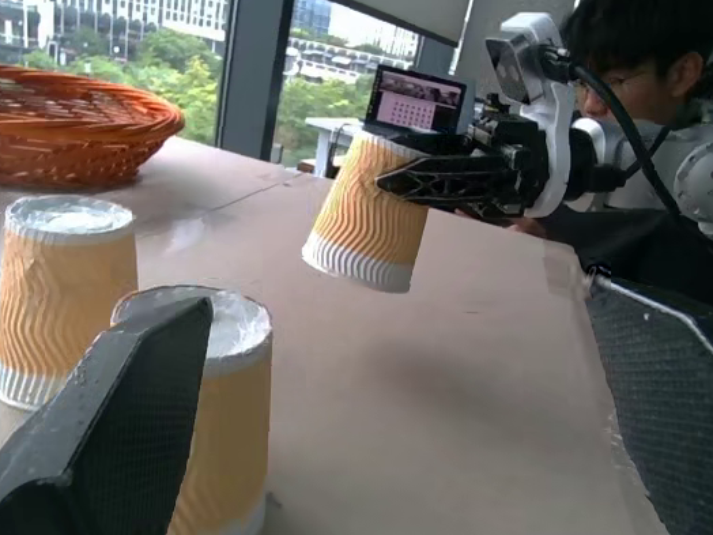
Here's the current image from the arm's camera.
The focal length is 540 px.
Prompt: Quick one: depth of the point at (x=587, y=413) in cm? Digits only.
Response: 32.9

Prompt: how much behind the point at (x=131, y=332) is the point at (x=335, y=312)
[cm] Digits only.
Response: 31.0

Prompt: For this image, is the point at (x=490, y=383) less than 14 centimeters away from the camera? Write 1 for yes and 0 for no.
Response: 0

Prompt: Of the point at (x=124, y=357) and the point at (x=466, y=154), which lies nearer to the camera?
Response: point at (x=124, y=357)

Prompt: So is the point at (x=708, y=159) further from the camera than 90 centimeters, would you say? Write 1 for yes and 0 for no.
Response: 0

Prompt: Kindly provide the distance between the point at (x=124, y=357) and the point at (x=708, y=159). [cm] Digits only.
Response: 39.7

